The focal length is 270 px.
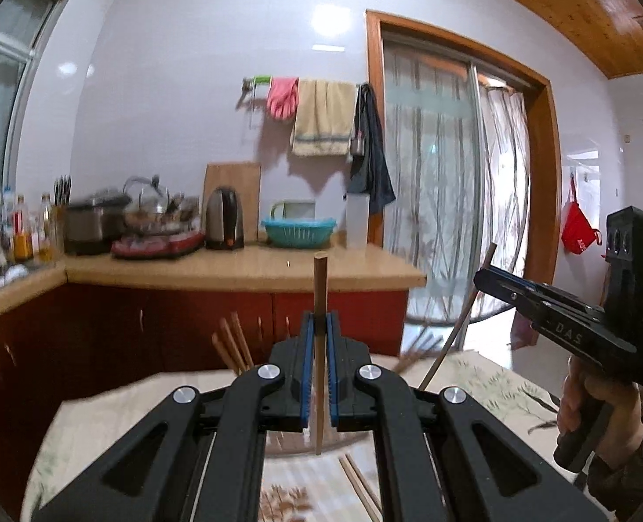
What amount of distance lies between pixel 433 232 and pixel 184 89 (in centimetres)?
157.6

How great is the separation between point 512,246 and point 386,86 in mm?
1400

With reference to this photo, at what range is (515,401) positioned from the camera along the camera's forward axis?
1.327 feet

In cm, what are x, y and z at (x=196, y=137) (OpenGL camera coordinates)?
(-58.7, 57.6, -107.4)

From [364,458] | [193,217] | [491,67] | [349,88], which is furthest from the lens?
[491,67]

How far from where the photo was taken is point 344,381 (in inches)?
3.09

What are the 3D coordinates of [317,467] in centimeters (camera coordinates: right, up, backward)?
(-0.6, -30.8, -31.8)

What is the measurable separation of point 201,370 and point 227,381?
0.241 metres

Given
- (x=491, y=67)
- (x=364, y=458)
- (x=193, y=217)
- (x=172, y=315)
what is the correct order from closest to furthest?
(x=364, y=458) → (x=172, y=315) → (x=193, y=217) → (x=491, y=67)

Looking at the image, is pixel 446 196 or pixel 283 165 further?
pixel 446 196

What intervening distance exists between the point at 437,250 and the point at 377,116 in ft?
2.844

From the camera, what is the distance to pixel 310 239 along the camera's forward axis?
97.5 centimetres

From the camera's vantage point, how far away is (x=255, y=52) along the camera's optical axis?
3.321ft

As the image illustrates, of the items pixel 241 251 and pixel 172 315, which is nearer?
pixel 172 315

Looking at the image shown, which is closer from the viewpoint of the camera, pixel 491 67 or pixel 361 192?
pixel 361 192

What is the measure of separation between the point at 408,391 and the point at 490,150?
1.948 metres

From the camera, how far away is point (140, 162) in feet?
3.472

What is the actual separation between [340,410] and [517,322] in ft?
7.637

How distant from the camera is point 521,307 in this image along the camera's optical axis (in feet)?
0.490

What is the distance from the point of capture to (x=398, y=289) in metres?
0.698

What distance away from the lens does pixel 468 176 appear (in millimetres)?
1443

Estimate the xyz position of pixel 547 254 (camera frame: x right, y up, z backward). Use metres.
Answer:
(1.703, 0.030, -1.510)

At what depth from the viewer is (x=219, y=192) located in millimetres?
899
